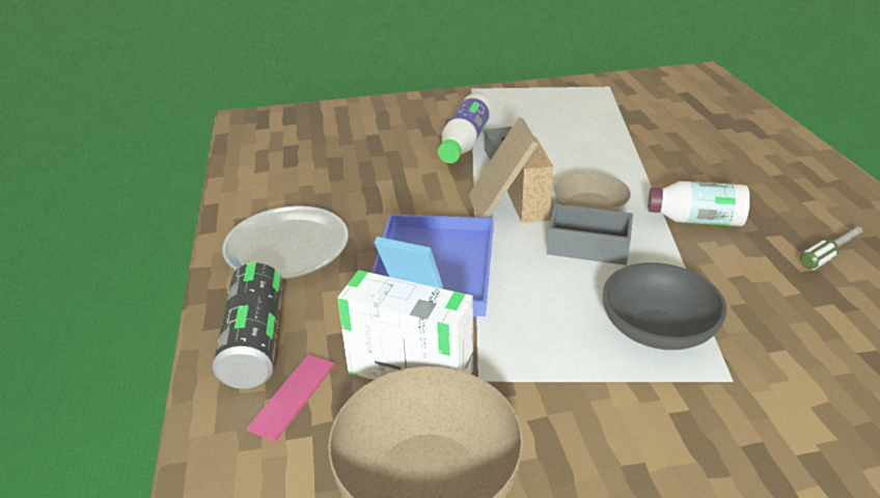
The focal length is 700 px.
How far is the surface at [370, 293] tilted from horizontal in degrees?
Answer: 0°
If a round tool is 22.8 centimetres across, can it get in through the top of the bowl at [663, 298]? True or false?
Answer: false
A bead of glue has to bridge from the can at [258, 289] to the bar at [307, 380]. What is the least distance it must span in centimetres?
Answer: 1.4 centimetres
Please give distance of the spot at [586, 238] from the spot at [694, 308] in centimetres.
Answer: 13.9 centimetres
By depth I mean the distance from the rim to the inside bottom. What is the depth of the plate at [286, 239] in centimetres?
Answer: 1.0 centimetres
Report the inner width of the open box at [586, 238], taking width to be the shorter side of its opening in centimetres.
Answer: 4.7 centimetres
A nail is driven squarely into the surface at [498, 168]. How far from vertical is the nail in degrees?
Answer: 59°
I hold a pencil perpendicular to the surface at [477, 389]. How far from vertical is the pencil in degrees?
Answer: 82°
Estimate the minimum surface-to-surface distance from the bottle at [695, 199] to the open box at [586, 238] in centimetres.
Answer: 4.2 centimetres
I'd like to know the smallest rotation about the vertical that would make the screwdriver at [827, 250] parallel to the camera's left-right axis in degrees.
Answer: 35°
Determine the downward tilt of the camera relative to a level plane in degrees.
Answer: 36°
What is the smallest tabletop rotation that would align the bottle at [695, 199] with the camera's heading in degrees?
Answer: 80°
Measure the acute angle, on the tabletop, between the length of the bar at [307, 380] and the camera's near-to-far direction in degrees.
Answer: 25°
